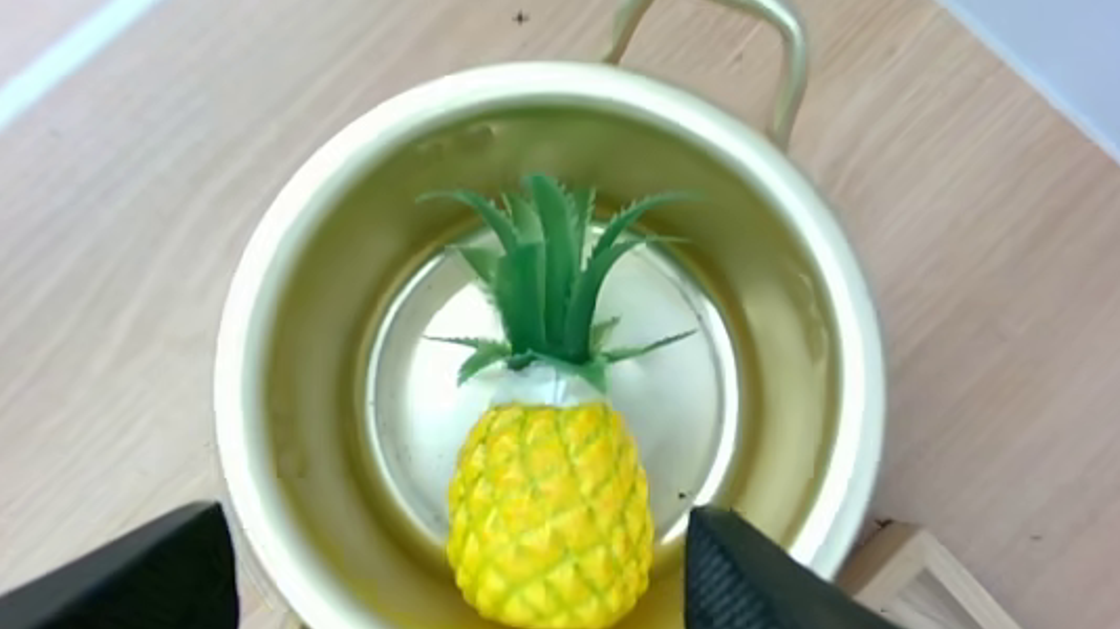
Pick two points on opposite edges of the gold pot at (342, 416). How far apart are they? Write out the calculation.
Actual span ≈ 16.2 cm
Edges: (226, 470), (872, 305)
Apparent span = √((872 − 226)² + (470 − 305)²) = 667 px
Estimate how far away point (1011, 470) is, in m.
0.264
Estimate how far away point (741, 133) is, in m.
0.208
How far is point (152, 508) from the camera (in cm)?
26.7
